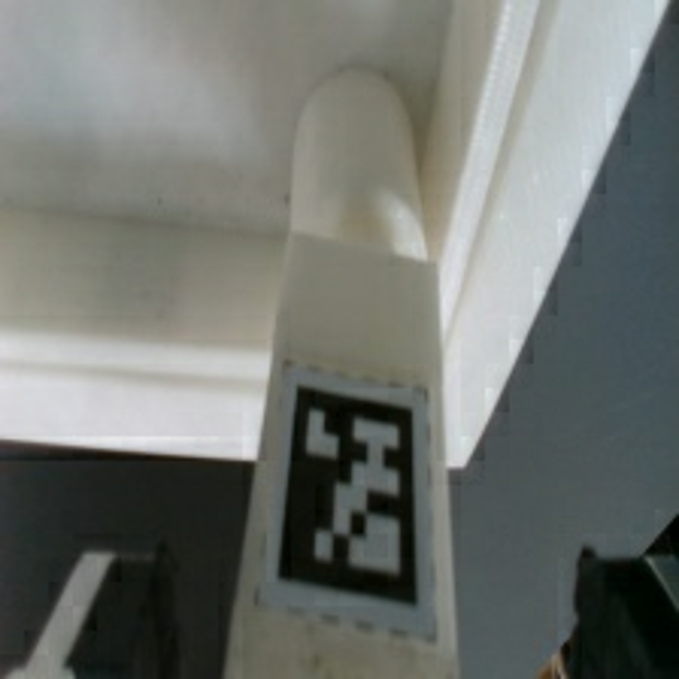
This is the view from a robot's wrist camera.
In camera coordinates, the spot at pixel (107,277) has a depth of 12.7 cm.
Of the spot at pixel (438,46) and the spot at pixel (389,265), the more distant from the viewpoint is the spot at pixel (438,46).
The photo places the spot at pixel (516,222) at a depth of 10.9 cm.
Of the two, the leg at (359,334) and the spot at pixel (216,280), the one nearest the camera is the leg at (359,334).
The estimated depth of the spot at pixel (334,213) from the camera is 10.4 cm.
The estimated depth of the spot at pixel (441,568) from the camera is 7.3 cm.
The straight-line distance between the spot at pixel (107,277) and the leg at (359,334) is 7.6 cm.
